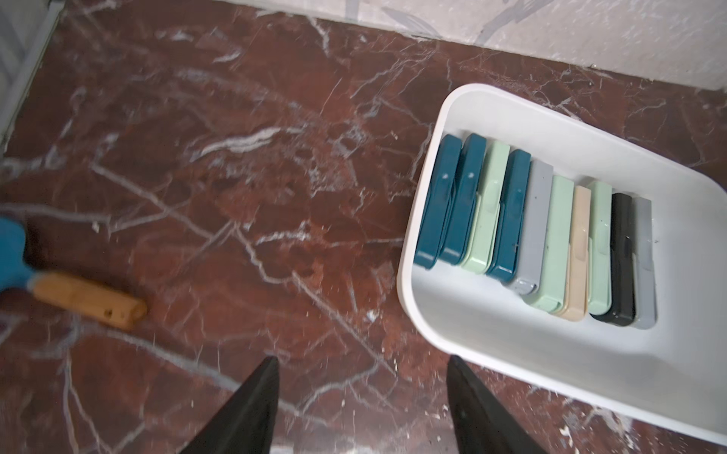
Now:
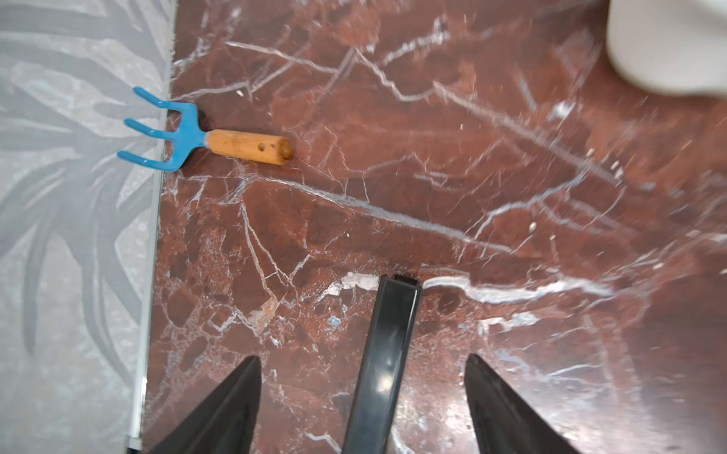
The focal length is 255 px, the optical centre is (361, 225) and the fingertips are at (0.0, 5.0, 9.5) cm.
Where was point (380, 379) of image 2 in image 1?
out of view
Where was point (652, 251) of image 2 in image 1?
[406, 425]
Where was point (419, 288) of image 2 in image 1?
out of view
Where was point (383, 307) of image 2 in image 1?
out of view
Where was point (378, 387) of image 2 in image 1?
out of view
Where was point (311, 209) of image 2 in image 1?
[157, 373]
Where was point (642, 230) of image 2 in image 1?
[403, 410]
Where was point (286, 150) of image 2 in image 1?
[138, 315]
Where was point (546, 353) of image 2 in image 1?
out of view
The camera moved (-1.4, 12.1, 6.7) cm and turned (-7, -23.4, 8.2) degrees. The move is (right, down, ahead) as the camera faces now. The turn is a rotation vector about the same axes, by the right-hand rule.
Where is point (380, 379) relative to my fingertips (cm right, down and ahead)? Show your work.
Same point in image 1: out of view, so can't triangulate
Depth ≈ 15.4 cm
Right of the camera ≈ 1.1 cm
Down from the camera ≈ 8.7 cm
From the fingertips = (right, down, depth) - fingertips = (1.1, 8.7, 15.4) - (0.0, 5.0, 9.5) = (1.1, 3.7, 5.9) cm
Would closing now pinch that exact spot? no
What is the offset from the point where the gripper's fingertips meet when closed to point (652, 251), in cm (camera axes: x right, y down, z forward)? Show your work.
Same point in image 1: (406, 425)
Lens distortion: small, but non-square pixels can throw off triangulation
Depth ≈ 15.3 cm
Right of the camera = (x - centre x) * depth / focal length = (652 - 361) * 15.3 / 255 = 17.5 cm
Down from the camera = (y - centre y) * depth / focal length = (251 - 225) * 15.3 / 255 = 1.6 cm
From the fingertips = (right, down, depth) - fingertips = (17.5, 1.6, 15.3) - (0.0, 5.0, 9.5) = (17.5, -3.4, 5.8) cm
Would closing now pinch that exact spot? no
